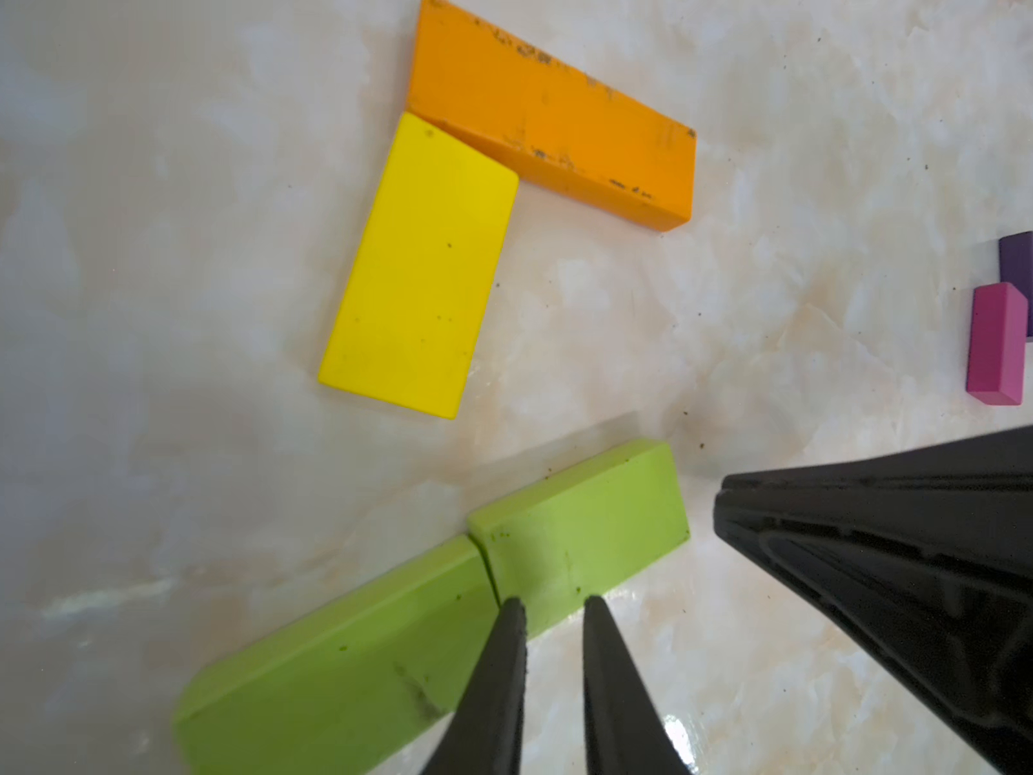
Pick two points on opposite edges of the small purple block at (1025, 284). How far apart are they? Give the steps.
Actual span ≈ 6.2 cm
Opposite edges: (1023, 233), (1029, 341)
Span in pixels = √((1029 - 1023)² + (341 - 233)²) = 108 px
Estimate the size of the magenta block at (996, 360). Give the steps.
Actual span ≈ 6.4 cm
Opposite edges: (994, 404), (1001, 282)
Span in pixels = √((1001 - 994)² + (404 - 282)²) = 122 px
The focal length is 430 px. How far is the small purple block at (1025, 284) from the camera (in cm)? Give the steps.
Distance = focal length · actual span / span in pixels = 430 · 6.2 / 108 = 24.7 cm
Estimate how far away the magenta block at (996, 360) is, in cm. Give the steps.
Distance = focal length · actual span / span in pixels = 430 · 6.4 / 122 = 22.6 cm
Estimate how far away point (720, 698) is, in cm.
15.3
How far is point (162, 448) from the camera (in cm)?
8.8
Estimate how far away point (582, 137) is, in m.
0.12
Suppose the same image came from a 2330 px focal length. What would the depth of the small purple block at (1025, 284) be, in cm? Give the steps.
Distance = focal length · actual span / span in pixels = 2330 · 6.2 / 108 = 133.8 cm
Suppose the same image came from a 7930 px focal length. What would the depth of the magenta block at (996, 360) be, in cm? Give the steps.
Distance = focal length · actual span / span in pixels = 7930 · 6.4 / 122 = 416.0 cm
